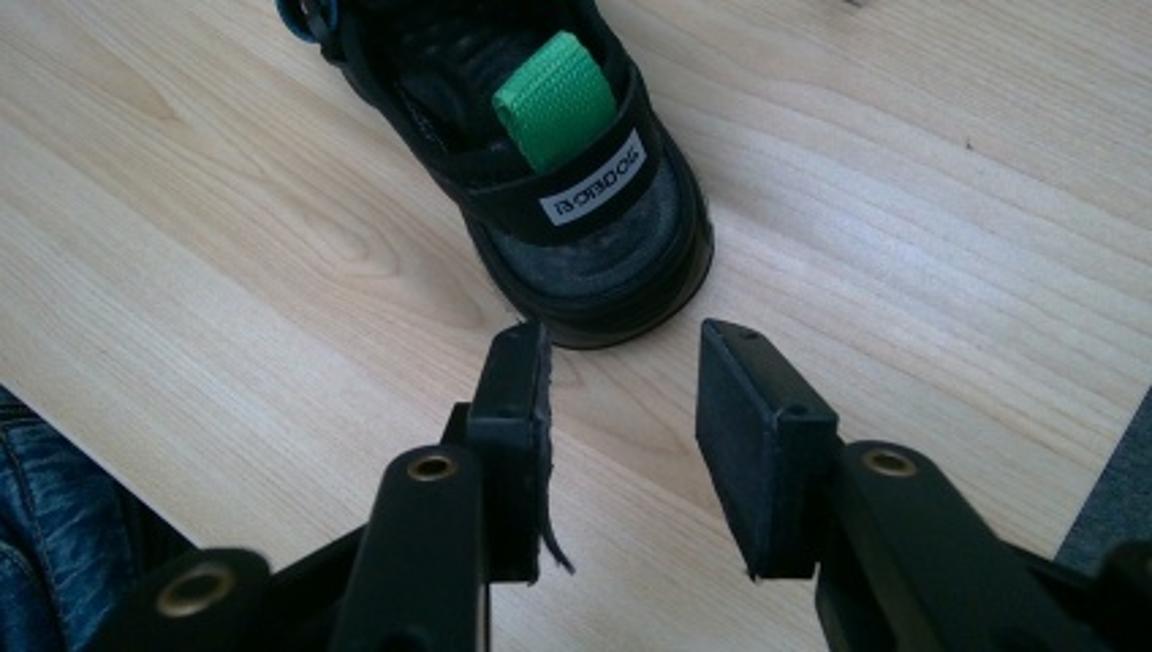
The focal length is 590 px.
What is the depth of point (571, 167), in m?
0.12
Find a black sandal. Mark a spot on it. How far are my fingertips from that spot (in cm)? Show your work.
Where the fingertips would meet: pixel (621, 360), depth ≈ 11.2 cm
Black sandal: pixel (517, 110), depth ≈ 10.5 cm
Ahead = object depth − fingertip depth = 10.5 − 11.2 = -0.7 cm
Right of the fingertips ≈ -1.9 cm
Down from the fingertips ≈ -4.5 cm
Straight-line distance = √(ahead² + right² + down²) = √((-0.7)² + (-1.9)² + (-4.5)²) = 4.9 cm
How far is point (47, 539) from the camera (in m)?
0.25
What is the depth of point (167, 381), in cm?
21.6
